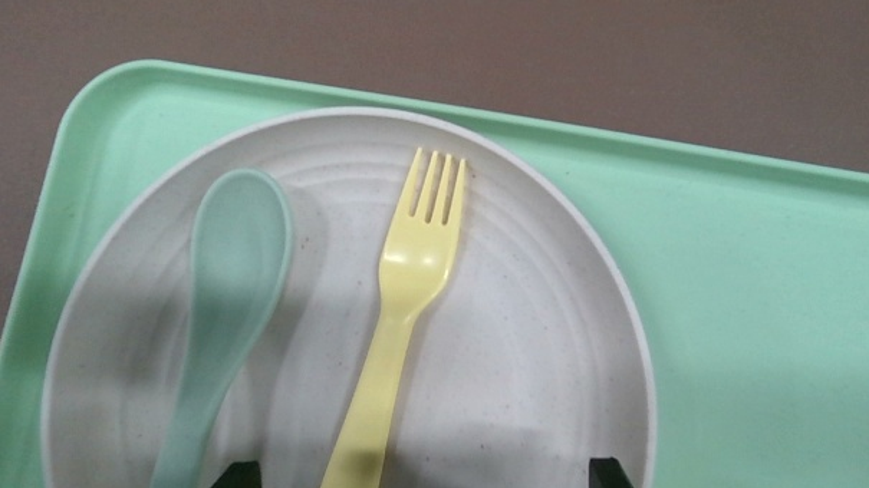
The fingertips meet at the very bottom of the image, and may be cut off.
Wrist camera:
What's the sideways correction so the jaws line up with the fork?
0.4 centimetres left, more or less.
which one closer to gripper, the spoon or the plate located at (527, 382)?
The answer is the plate.
Compute the x-y correction (tool frame, no approach) needed to point the gripper at the tray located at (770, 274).
12.0 centimetres right and 5.3 centimetres up should do it.
